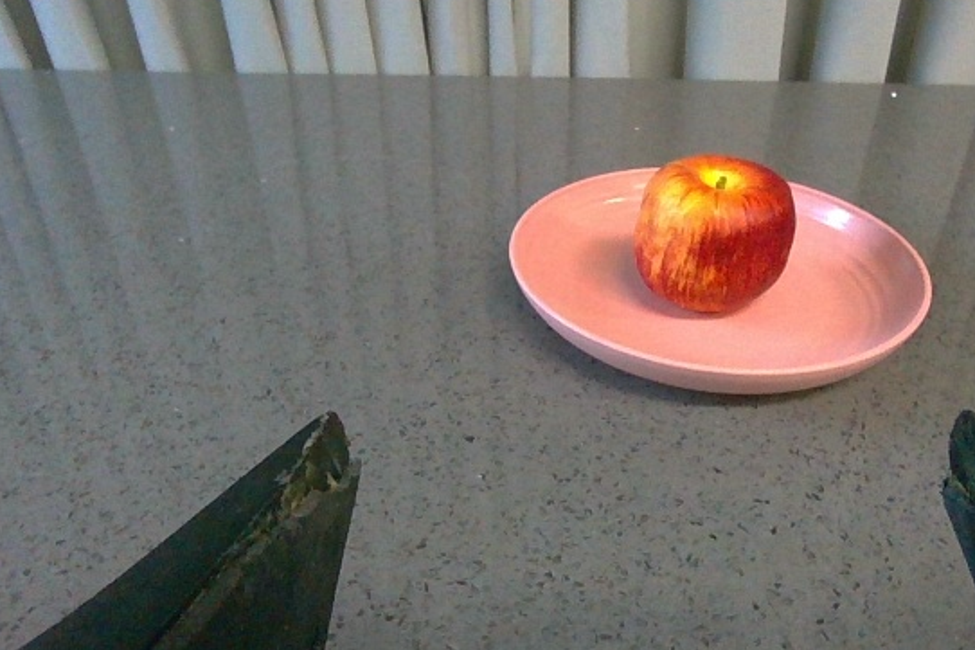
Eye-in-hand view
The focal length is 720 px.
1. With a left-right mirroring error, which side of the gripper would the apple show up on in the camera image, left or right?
Left
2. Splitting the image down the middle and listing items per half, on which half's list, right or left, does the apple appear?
Right
